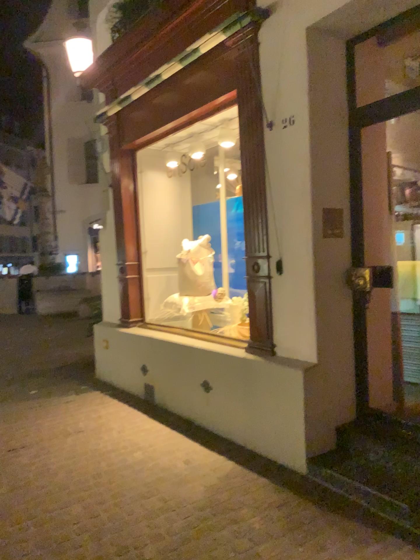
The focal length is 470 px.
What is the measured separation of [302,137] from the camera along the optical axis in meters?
3.10

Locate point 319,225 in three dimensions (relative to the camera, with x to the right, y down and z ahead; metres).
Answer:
(0.74, -0.32, 3.12)

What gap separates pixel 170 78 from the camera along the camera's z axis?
14.3 ft

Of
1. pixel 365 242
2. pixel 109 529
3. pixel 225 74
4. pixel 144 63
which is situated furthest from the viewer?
pixel 144 63

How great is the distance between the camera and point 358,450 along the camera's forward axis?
3000 mm

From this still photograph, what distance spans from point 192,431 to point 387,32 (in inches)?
130

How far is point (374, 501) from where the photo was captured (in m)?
2.60

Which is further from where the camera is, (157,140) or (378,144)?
(157,140)

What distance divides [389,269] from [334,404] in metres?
1.07

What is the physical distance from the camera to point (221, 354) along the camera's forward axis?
381 cm

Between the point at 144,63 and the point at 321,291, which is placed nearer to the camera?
the point at 321,291

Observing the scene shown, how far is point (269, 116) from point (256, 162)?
13.8 inches

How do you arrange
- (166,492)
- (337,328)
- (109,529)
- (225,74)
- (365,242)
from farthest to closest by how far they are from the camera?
1. (225,74)
2. (365,242)
3. (337,328)
4. (166,492)
5. (109,529)

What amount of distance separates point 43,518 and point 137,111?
387 cm

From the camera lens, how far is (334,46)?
3.10m

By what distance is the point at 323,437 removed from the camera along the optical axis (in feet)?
10.3

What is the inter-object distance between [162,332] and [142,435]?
1.21 meters

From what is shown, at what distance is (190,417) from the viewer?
167 inches

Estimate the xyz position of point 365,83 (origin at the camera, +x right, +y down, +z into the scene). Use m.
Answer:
(1.17, -1.43, 3.49)

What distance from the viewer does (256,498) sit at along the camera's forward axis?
9.13 ft

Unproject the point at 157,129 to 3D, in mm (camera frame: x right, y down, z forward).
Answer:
(-529, -1487, 4801)

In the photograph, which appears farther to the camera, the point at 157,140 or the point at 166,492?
the point at 157,140

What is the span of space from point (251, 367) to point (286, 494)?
954 mm
